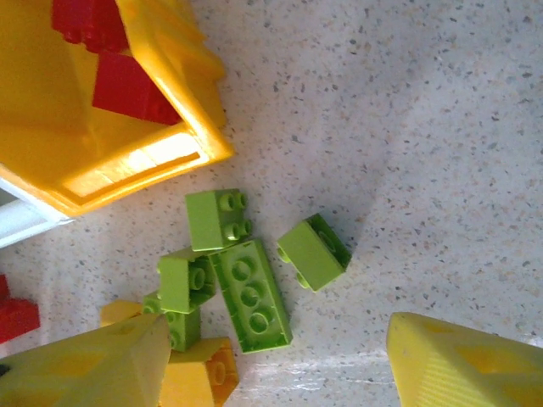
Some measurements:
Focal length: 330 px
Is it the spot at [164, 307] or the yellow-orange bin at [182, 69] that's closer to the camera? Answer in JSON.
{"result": "yellow-orange bin at [182, 69]"}
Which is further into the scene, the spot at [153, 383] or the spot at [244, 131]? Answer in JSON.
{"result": "spot at [244, 131]"}
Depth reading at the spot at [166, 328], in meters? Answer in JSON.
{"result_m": 0.092}
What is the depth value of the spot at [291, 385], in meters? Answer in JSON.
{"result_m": 0.204}
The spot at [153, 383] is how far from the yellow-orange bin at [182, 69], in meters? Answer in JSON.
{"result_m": 0.129}
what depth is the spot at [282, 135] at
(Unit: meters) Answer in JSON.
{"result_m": 0.193}
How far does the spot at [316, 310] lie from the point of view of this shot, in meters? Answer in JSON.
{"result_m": 0.195}
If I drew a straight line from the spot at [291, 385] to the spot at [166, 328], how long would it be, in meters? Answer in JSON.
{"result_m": 0.142}
